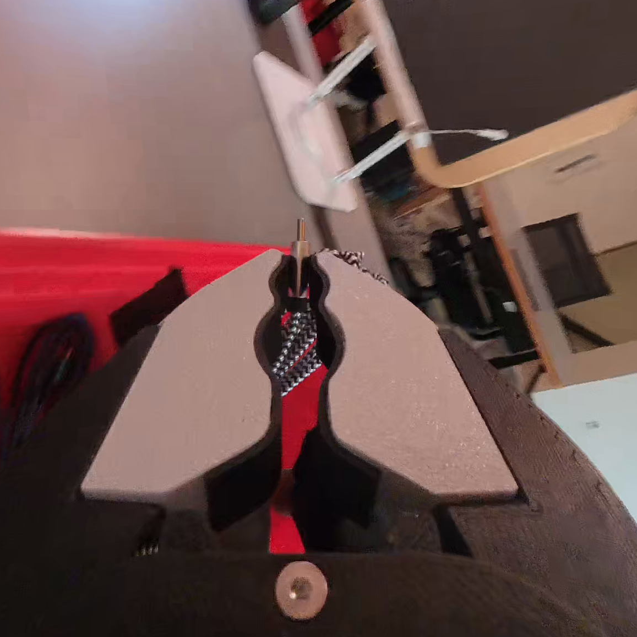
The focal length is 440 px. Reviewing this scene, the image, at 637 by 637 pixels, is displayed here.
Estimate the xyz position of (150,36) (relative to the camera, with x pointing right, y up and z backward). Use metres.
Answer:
(-0.167, 0.281, -0.409)

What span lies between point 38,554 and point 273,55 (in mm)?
713

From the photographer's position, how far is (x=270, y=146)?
1.772 feet

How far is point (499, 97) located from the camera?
48.8cm

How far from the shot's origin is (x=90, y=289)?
0.770 feet

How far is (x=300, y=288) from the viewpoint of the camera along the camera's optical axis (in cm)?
13.0

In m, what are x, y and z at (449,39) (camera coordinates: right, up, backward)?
(0.153, 0.331, -0.502)

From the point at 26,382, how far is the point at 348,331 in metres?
0.216

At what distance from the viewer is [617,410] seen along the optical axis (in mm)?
4173

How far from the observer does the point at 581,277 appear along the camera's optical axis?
224.1 cm

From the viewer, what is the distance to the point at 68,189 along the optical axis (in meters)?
0.293

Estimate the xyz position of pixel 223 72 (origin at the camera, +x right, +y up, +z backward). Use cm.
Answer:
(-11.3, 29.5, -50.0)

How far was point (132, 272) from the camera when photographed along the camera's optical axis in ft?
0.763

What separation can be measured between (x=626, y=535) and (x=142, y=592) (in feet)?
0.204

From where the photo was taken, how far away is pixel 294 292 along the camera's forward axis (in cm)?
13.0

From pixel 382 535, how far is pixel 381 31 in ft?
1.965
